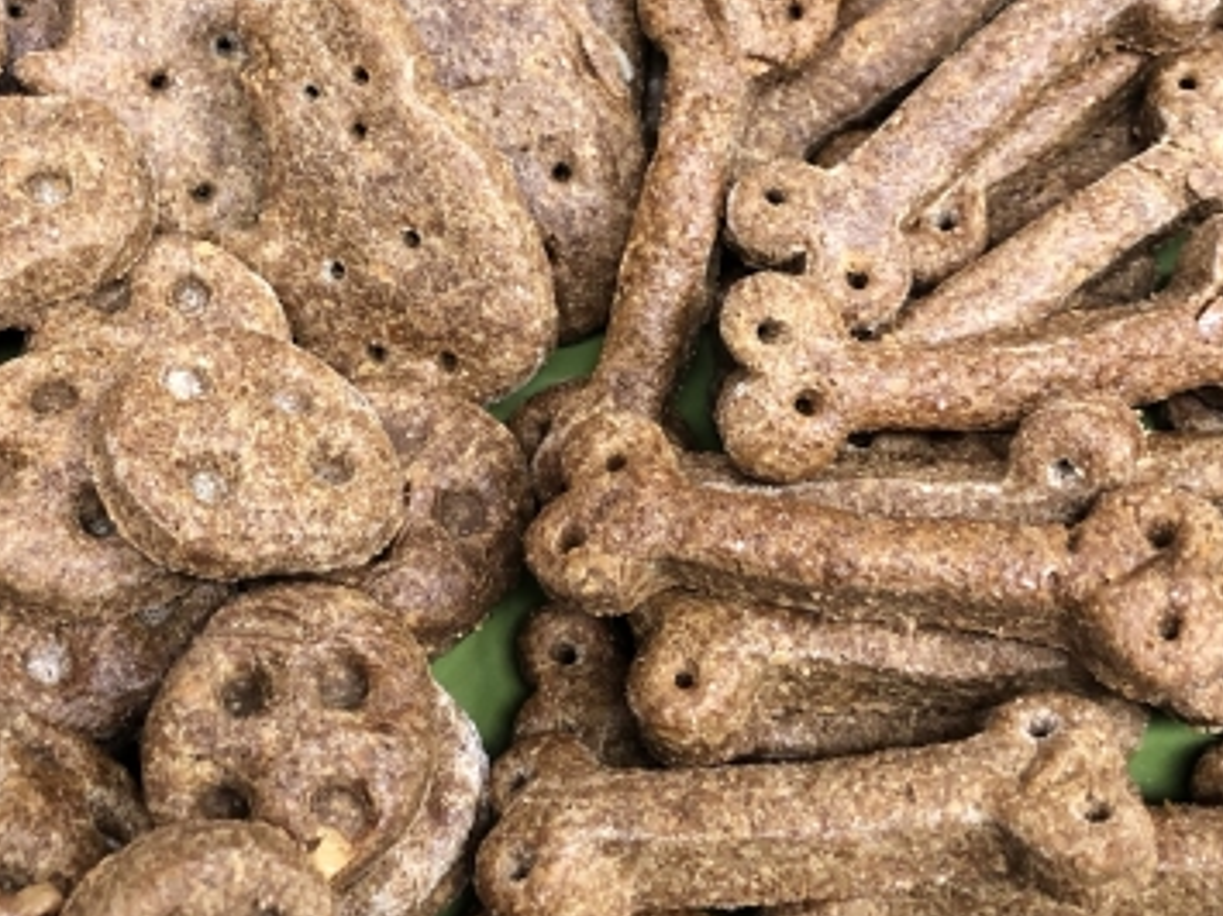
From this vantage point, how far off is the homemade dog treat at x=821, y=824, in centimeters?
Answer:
Its depth is about 37cm.
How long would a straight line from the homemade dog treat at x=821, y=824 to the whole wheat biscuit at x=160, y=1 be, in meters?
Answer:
Looks like 0.14m.
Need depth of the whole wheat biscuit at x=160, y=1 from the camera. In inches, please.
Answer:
Depth: 16in.
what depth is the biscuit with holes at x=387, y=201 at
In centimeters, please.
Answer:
It's roughly 40cm from the lens.
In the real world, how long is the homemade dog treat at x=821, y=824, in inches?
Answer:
Best guess, 3in.
